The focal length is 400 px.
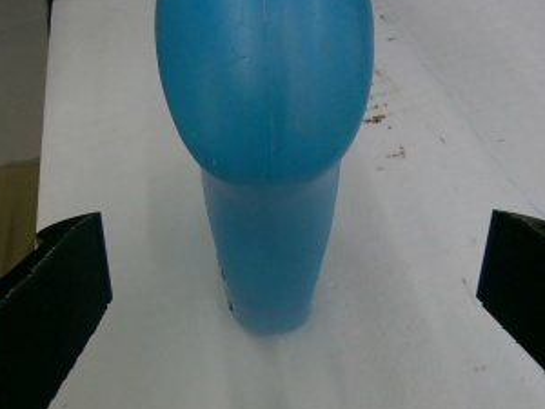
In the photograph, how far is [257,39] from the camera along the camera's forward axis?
79 mm

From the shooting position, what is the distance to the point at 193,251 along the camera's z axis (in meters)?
0.234

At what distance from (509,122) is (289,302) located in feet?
0.734

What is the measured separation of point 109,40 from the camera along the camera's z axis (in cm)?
34.2

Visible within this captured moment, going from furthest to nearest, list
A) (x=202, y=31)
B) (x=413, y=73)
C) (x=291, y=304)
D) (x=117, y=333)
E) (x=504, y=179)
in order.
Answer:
(x=413, y=73), (x=504, y=179), (x=117, y=333), (x=291, y=304), (x=202, y=31)

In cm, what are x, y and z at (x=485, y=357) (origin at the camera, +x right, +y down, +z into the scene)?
(10.7, 7.7, 20.4)

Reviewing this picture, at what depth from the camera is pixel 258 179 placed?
89mm

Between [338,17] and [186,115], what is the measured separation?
0.038 meters

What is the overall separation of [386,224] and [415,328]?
0.062 meters

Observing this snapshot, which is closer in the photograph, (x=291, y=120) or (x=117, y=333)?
(x=291, y=120)

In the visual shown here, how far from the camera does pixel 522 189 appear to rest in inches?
10.12

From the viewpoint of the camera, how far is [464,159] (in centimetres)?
27.0

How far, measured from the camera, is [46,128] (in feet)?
0.946

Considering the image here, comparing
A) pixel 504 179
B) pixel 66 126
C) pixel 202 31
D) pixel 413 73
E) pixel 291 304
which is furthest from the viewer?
pixel 413 73

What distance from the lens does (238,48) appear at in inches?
3.13

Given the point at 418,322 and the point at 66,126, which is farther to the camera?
the point at 66,126

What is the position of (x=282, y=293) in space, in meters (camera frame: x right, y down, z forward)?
(0.004, 0.035, 0.155)

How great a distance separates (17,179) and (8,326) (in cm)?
43.4

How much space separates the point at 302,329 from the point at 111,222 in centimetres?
13.4

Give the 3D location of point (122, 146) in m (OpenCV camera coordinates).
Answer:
(-0.108, -0.042, 0.277)

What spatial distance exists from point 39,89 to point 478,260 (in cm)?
137.4

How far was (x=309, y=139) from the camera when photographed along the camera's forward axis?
0.085 meters

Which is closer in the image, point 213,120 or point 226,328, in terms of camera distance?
point 213,120
